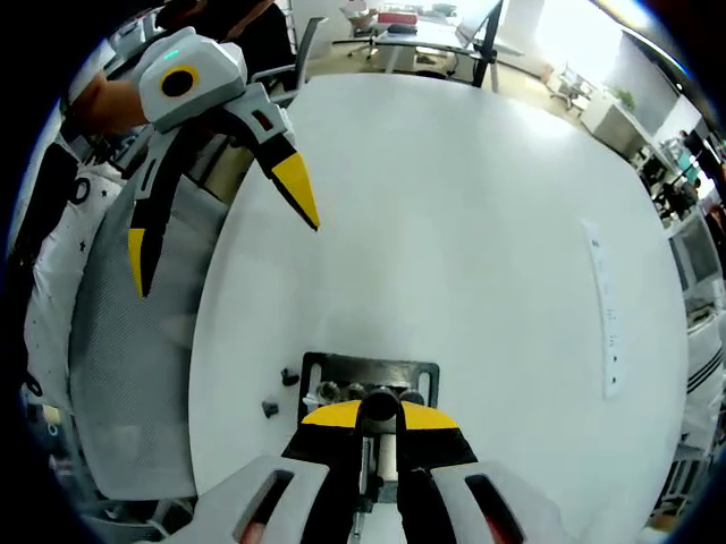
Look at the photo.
How far away does the spot at (x=530, y=168) sit from the point where this was shot?
A) 0.337m
B) 0.182m
Answer: A
How far away does the spot at (x=347, y=254) sit from the point where this was shot?
A) 0.498m
B) 0.910m
C) 0.273m
D) 1.663m
Answer: C
How far away does the spot at (x=233, y=239) sit from the point where this was shot?
A) 0.401m
B) 0.820m
C) 0.281m
D) 0.573m
Answer: C
How far away does the spot at (x=190, y=409) sit from the point where this was shot?
A) 0.209m
B) 0.128m
Answer: A
How far away does the spot at (x=309, y=265) sit from the point where this was shot?
A) 0.139m
B) 0.268m
C) 0.517m
D) 0.072m
Answer: B
